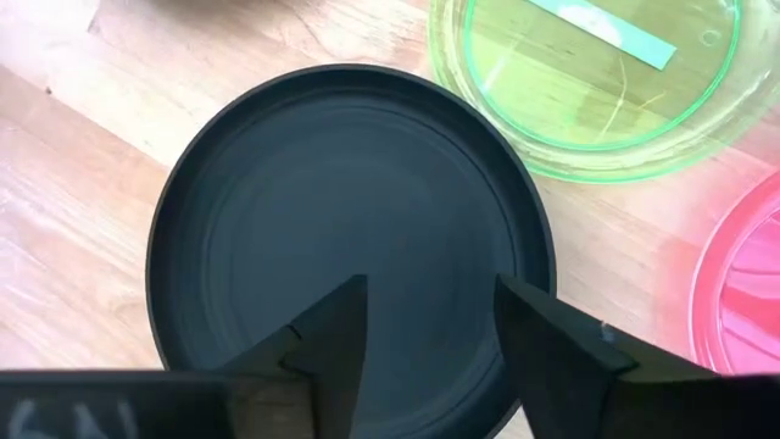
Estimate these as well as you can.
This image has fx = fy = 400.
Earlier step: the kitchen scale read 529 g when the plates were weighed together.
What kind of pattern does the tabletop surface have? It has a light wood-grain pattern with visible plank lines.
What is the separation between the fingertips and the lime plate located at (599,73), in m? Just the number. 0.145
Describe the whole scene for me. A dark gripper with two open fingers is over a round black plate on a light wooden surface. A see-through green round dish is at the upper right, with a teal strip across it. Part of a bright pink round item shows at the right edge.
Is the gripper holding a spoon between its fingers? No, there is no spoon between the gripper's fingers.
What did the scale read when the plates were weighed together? 529 g
